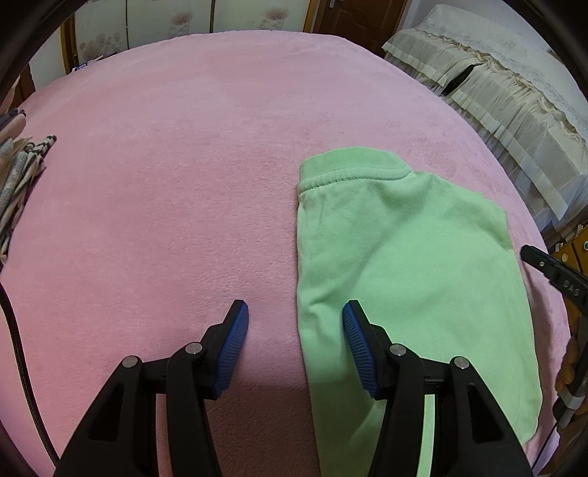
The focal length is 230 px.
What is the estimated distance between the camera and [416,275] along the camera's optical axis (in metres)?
0.133

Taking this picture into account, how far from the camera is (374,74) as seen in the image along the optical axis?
37.7 centimetres

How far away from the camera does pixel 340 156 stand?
0.137 m

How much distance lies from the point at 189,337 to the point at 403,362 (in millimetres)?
98

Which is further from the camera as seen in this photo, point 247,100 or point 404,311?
point 247,100

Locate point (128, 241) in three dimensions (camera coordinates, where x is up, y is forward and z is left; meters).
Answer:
(0.005, 0.118, 0.106)

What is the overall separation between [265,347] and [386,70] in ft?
2.257

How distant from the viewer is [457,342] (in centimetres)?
11.5

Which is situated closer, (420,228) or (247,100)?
(420,228)

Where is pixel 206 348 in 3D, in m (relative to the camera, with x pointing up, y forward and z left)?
(-0.039, 0.077, 0.033)

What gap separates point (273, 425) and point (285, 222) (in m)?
0.117

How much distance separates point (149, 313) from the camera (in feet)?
0.330

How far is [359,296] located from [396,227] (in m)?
0.057

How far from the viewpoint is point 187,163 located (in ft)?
0.515

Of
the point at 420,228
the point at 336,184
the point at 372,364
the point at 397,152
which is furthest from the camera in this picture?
the point at 397,152

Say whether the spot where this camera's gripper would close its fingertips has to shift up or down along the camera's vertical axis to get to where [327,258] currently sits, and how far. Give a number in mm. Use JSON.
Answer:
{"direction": "up", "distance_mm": 29}

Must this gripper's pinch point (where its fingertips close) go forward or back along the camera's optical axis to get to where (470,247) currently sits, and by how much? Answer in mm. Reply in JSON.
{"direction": "forward", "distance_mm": 21}

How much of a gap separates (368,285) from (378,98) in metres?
0.324

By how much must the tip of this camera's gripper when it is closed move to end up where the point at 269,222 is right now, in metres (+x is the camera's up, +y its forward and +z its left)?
(0.051, 0.008, 0.014)

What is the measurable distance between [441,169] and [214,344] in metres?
0.276

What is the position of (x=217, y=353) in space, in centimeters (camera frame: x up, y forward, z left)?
(-3.9, 7.5, 2.8)

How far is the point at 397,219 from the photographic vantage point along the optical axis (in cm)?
14.3

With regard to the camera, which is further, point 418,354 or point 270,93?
point 270,93

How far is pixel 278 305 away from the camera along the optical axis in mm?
115

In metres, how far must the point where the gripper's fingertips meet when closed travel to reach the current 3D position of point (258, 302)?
0.025

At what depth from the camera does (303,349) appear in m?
0.106

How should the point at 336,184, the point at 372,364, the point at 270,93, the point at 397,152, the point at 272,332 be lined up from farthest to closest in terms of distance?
the point at 270,93 → the point at 397,152 → the point at 336,184 → the point at 272,332 → the point at 372,364
